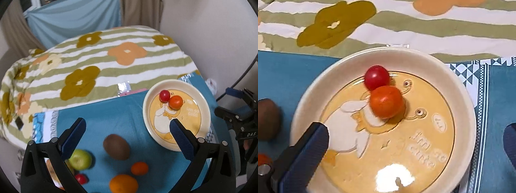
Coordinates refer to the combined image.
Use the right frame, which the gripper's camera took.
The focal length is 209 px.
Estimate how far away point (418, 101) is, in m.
0.240
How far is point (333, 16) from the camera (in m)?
0.697
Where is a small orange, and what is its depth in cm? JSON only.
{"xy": [387, 101], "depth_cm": 21.1}
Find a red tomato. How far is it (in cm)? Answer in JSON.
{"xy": [376, 76], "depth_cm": 23.9}
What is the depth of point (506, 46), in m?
0.501
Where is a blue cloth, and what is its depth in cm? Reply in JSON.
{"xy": [509, 92], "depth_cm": 22.9}
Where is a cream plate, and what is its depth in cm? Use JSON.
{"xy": [458, 103], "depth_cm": 21.3}
